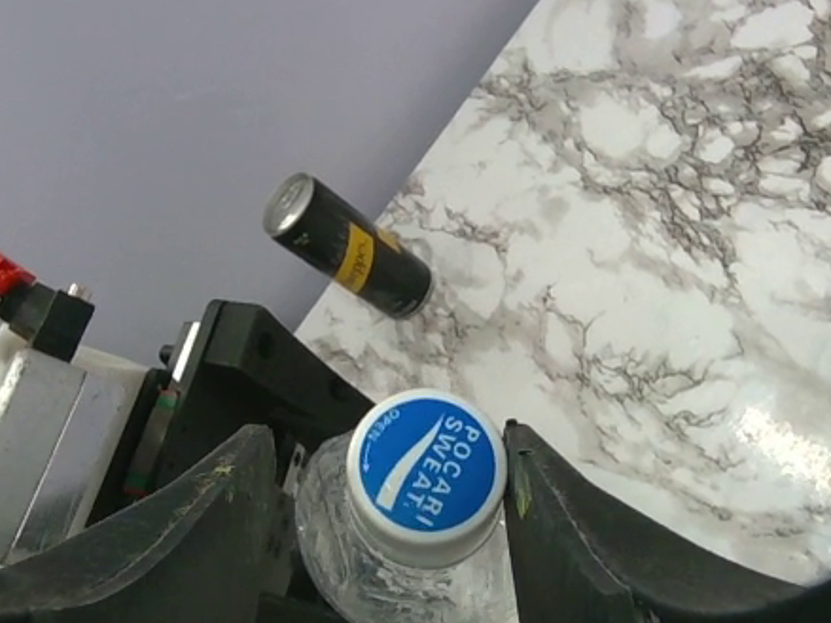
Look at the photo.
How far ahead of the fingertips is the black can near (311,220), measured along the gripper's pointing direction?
roughly 33.8 cm
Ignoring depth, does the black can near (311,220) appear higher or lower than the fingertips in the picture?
higher
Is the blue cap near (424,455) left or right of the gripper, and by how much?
right by 0.8 cm
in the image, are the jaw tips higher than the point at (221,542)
yes
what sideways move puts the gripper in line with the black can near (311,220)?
left by 6.7 cm
